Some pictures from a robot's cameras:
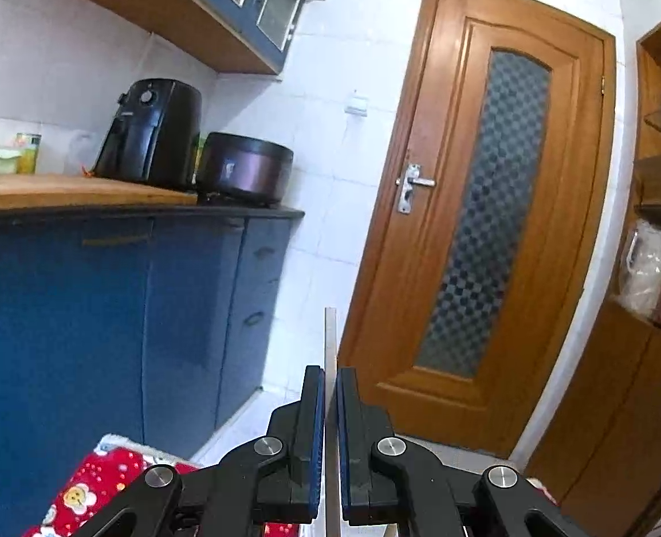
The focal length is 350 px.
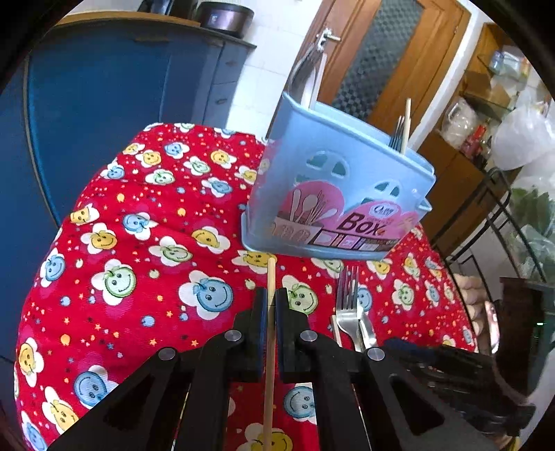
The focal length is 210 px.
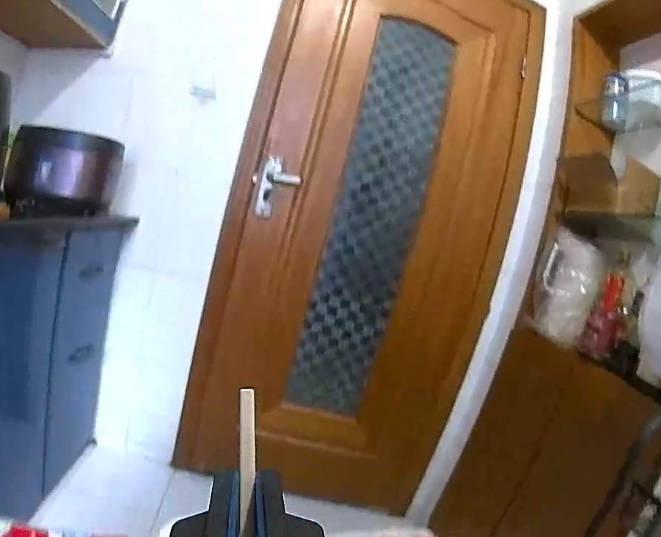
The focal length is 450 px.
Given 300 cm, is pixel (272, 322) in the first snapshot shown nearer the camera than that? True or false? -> True
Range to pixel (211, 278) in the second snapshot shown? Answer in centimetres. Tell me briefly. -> Looks like 15.6 cm.
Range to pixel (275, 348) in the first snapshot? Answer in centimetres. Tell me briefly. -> Roughly 144.1 cm from the viewpoint.
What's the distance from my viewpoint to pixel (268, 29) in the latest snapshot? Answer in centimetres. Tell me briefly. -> Estimated at 126.8 cm.
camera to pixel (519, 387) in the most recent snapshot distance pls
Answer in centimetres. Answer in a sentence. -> The camera is 116.6 cm from pixel (519, 387) in the most recent snapshot.
